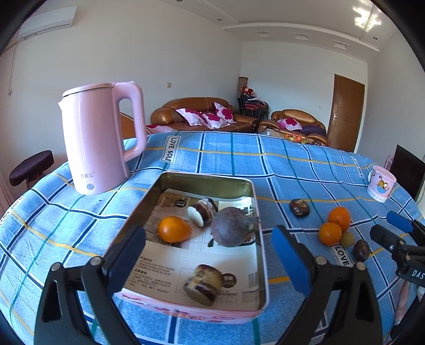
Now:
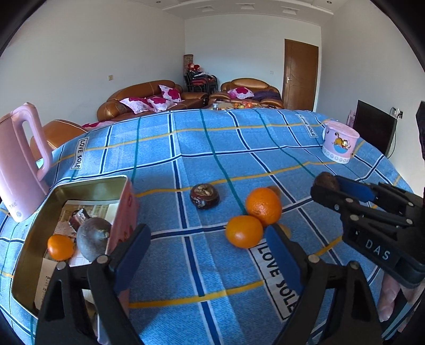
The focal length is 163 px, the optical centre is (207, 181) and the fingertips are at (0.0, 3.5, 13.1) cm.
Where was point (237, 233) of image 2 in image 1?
[327, 234]
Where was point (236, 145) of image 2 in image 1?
[310, 175]
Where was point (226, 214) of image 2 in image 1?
[314, 223]
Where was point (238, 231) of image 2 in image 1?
[328, 232]
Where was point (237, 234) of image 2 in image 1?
[327, 234]
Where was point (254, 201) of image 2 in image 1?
[336, 214]
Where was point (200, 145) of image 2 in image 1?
[286, 170]
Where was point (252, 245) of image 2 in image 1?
[333, 244]
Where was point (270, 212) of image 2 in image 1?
[345, 224]
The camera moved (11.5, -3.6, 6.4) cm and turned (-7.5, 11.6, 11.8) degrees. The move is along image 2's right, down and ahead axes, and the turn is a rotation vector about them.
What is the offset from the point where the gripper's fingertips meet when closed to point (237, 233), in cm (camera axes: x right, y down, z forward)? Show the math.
Match in image 1: (327, 234)
Lens distortion: too large to triangulate
Depth ≈ 15.3 cm
Right of the camera ≈ 2.9 cm
Down from the camera ≈ 5.1 cm
From the fingertips = (right, down, depth) - fingertips = (2.9, 5.1, 15.3) - (0.0, 3.5, 13.1) = (2.9, 1.6, 2.2) cm
Is that point where the fingertips would close? no
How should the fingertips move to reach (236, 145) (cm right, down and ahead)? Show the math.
Match in image 1: (310, 175)
Lens distortion: too large to triangulate
Depth ≈ 33.9 cm
Right of the camera ≈ 6.2 cm
Down from the camera ≈ -7.8 cm
From the fingertips = (right, down, depth) - fingertips = (6.2, -7.8, 33.9) - (0.0, 3.5, 13.1) = (6.2, -11.3, 20.8) cm
Is that point where the fingertips would close? no
